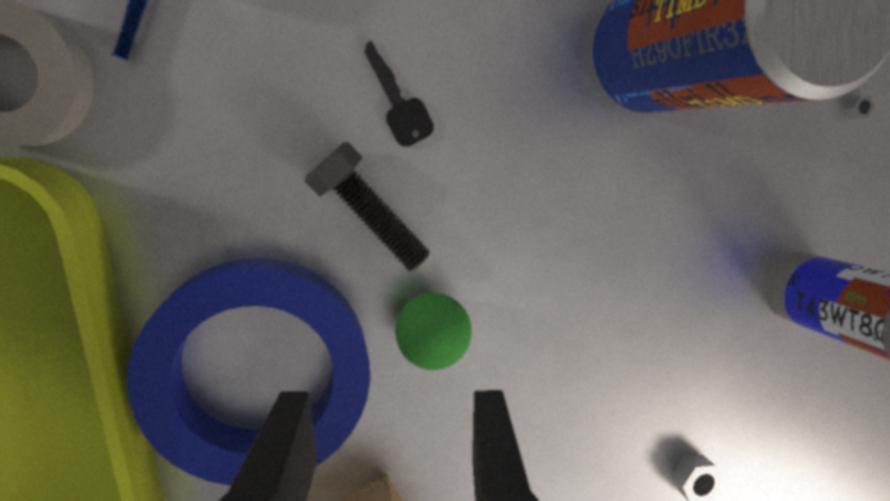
The horizontal and vertical correction to target the can near (736, 50) is 12 centimetres to the right and 6 centimetres up.
The planar move that aligns the end effector with the bolt near (130, 28) is 13 centimetres to the left and 7 centimetres up.
Centering the claw on the roll of tape near (57, 78) means moving it 15 centimetres to the left and 5 centimetres up.
From the current fingertip position, the nut near (702, 483) is reached by moving 18 centimetres to the right, 21 centimetres down and 18 centimetres forward.
